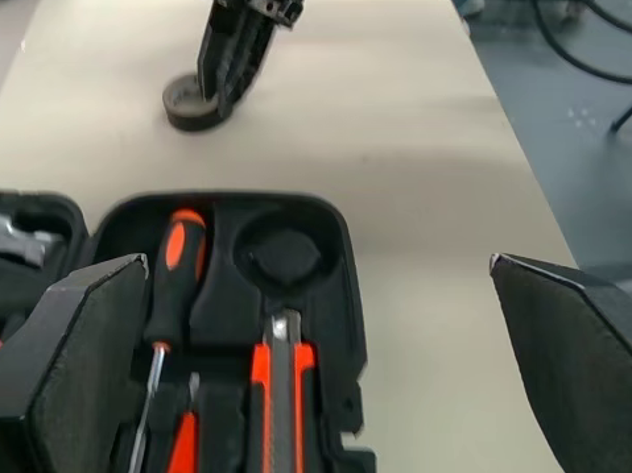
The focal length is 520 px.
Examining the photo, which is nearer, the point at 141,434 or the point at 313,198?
the point at 141,434

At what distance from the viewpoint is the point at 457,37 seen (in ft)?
1.431

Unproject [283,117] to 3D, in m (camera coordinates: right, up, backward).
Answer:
(-0.024, 0.085, -0.373)

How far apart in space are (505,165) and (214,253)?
198 millimetres

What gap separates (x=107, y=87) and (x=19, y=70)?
0.087m

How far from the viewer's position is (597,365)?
73 mm

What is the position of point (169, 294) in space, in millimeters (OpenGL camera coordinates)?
(-74, -29, -259)

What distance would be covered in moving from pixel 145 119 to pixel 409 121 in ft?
0.622

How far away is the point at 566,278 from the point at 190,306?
205 millimetres

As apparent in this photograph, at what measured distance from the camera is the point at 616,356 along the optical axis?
69 millimetres

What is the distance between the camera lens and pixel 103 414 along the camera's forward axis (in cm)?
7.7

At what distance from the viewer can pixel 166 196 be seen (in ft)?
0.968

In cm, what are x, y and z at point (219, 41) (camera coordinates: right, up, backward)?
(-6.3, 12.9, -34.0)

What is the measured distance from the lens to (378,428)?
0.242 m

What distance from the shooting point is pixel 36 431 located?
0.188ft

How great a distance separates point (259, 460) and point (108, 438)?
0.464 ft

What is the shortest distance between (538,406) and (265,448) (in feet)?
0.484

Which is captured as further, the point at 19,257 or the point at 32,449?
the point at 19,257

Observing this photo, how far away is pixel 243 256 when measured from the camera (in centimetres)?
27.7

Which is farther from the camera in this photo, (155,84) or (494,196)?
(155,84)

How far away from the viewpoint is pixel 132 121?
373 millimetres

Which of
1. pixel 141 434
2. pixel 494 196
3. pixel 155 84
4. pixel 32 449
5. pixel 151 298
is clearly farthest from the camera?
pixel 155 84

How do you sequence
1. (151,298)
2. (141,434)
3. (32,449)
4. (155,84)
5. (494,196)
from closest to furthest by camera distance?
(32,449) < (141,434) < (151,298) < (494,196) < (155,84)
